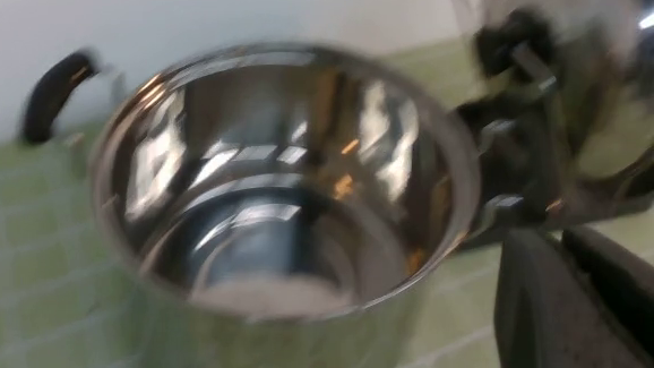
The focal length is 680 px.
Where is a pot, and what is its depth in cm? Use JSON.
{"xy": [283, 187], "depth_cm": 55.8}
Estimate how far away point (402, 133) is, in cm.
49.9
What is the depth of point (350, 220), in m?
0.539
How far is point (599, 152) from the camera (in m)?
0.468
